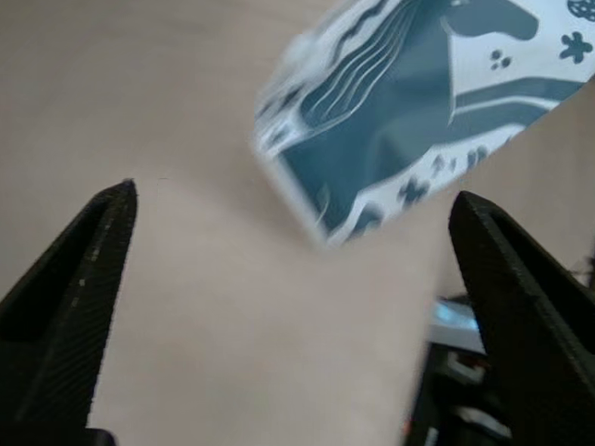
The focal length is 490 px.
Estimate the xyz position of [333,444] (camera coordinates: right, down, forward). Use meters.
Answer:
(0.016, 0.103, 0.232)

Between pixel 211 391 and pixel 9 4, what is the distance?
0.278 metres

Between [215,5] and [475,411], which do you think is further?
[475,411]

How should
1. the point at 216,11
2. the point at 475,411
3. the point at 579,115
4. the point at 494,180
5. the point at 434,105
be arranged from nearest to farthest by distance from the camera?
the point at 434,105 < the point at 216,11 < the point at 475,411 < the point at 494,180 < the point at 579,115

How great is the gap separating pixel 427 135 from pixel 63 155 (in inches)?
7.65

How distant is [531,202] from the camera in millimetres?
1322

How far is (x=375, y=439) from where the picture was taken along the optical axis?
0.240m

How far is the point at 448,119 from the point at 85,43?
0.751ft

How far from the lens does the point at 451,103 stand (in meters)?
0.215

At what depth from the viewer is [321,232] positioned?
222mm

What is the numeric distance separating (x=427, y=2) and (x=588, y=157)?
1.437 metres

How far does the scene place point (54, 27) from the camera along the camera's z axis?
302 mm

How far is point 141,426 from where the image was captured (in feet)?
0.713

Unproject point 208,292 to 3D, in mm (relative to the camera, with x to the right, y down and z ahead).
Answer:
(-46, 35, 249)

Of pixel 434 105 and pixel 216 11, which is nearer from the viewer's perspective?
pixel 434 105

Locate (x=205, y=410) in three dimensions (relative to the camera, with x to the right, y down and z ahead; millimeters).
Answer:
(-43, 87, 226)

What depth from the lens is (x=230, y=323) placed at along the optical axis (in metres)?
0.245

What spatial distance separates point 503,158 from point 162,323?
1.296 meters

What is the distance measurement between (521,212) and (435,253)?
1.125m

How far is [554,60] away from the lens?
0.715 ft

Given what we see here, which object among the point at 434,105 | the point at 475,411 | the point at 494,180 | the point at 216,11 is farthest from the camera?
the point at 494,180

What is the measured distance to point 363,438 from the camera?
23.8 centimetres

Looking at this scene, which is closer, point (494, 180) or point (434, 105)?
point (434, 105)
